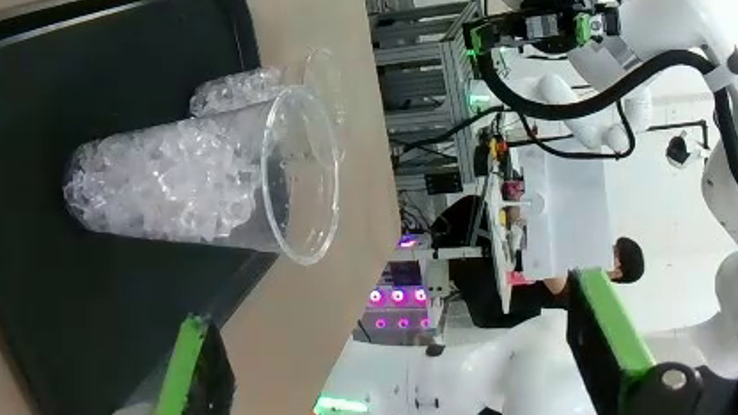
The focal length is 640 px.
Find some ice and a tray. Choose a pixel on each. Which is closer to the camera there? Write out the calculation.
Ice: pixel (183, 180), depth ~ 30.9 cm
Tray: pixel (52, 75), depth ~ 34.3 cm
Compare the depths: 30.9 < 34.3
Closer to the camera: ice
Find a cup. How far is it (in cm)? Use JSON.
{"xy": [245, 180], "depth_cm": 29.3}
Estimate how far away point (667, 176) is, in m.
3.916
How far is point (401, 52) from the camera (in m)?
2.644
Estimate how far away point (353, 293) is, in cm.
81.0
